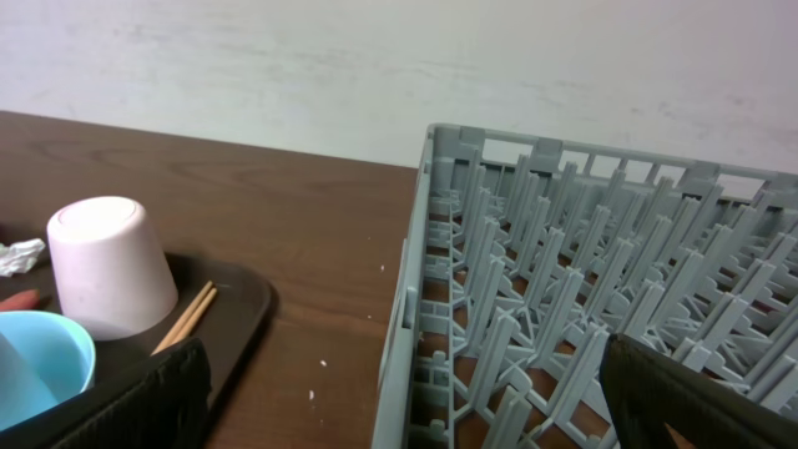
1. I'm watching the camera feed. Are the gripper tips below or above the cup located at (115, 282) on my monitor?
below
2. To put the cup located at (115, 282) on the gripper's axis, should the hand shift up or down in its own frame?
down
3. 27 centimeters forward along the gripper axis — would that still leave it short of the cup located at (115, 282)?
no
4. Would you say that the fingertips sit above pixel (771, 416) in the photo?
yes
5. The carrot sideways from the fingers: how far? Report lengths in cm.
left: 27.0
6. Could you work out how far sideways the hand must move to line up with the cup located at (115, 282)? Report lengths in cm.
left: 18.9
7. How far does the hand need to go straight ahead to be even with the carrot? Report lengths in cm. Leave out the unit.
16.6
